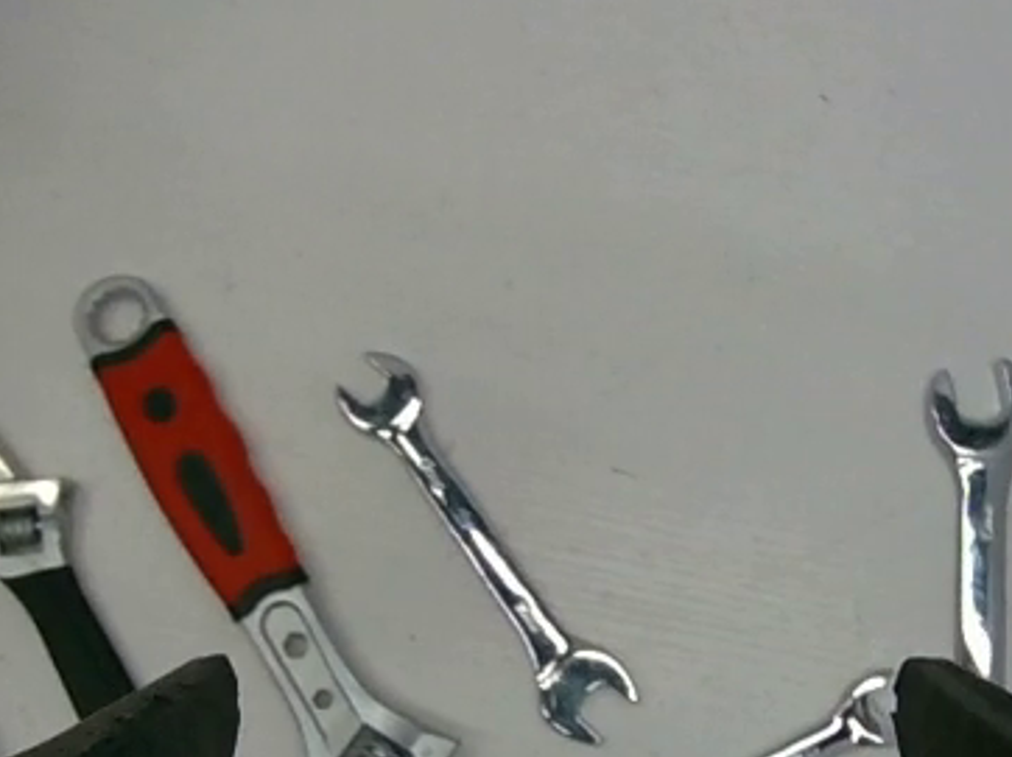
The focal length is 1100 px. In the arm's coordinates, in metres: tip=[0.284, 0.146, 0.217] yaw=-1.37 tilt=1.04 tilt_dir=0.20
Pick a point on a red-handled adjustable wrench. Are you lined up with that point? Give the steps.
Red-handled adjustable wrench: pixel (227, 512)
Where the gripper would land if lowered straight down: (576, 722)
Error right in the picture ≈ -0.116 m
Error up in the picture ≈ 0.071 m
Picture right, in the arm's axes = (cos(yaw), sin(yaw)) = (cos(-1.37), sin(-1.37)) = (0.199, -0.980)
Picture up, in the arm's axes = (-sin(yaw), cos(yaw)) = (0.980, 0.199)
Move = error right * picture right + error up * picture up = -0.116 * (0.199, -0.980) + 0.071 * (0.980, 0.199) = (0.046, 0.128) m
Goal = tip + move = (0.284, 0.146) + (0.046, 0.128) = (0.330, 0.274) m
Length of the move = sqrt(0.046^2 + 0.128^2) = 0.136 m
Lined up (within 0.02 m)? 0.136 >= 0.02, so no
